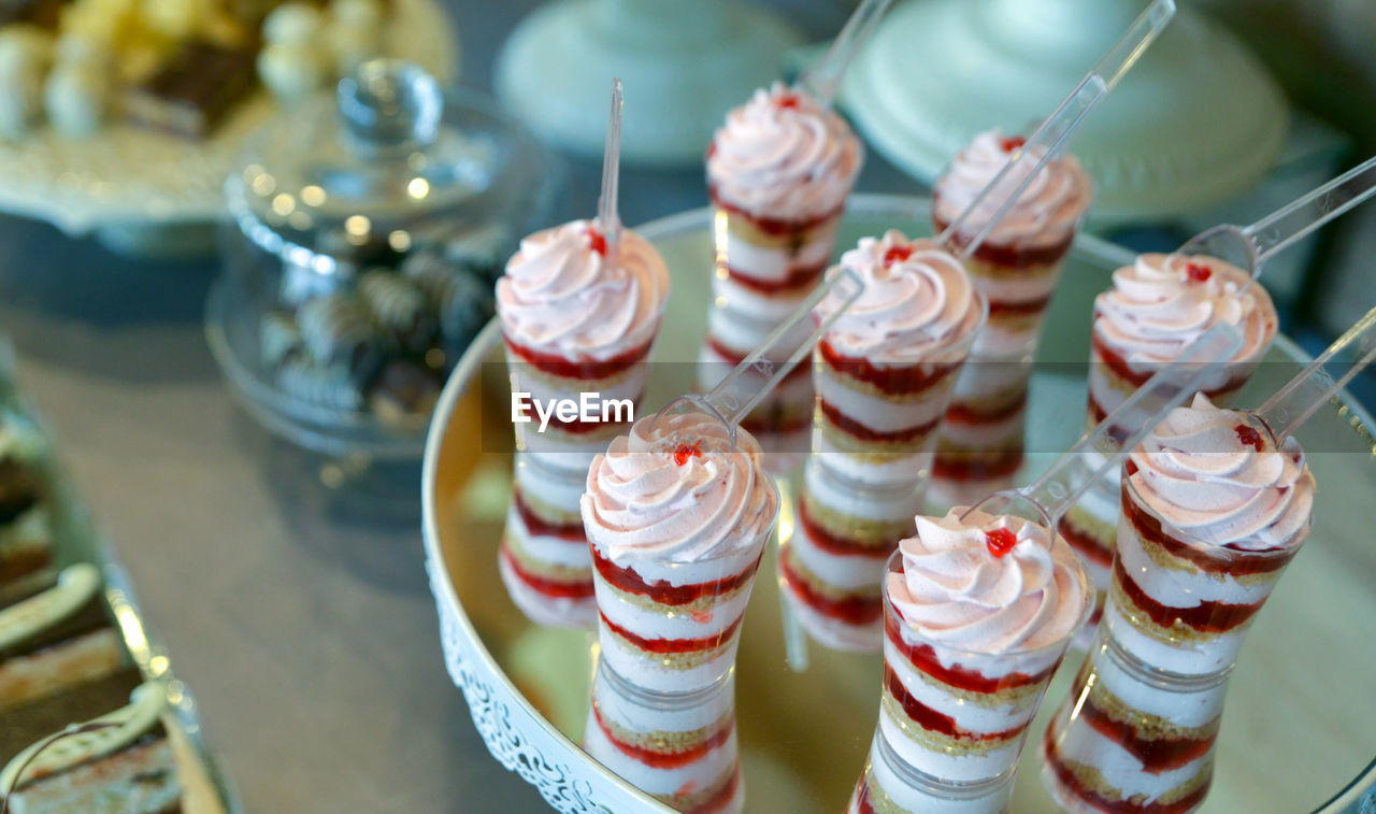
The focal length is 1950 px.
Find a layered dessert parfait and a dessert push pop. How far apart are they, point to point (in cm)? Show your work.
Layered dessert parfait: at (875, 430), depth ≈ 57.7 cm
Dessert push pop: at (568, 357), depth ≈ 54.4 cm
Difference across the image ≈ 9.1 cm
Depth difference = 57.7 - 54.4 = 3.3 cm
Straight-line distance = √(difference across the image² + depth difference²) = √(9.1² + 3.3²) = 9.7 cm
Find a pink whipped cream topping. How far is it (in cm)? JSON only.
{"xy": [678, 491], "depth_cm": 48.0}
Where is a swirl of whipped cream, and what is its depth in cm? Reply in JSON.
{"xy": [988, 584], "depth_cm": 45.9}
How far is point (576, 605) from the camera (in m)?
0.558
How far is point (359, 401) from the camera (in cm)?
69.3
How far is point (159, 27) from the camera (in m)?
0.862
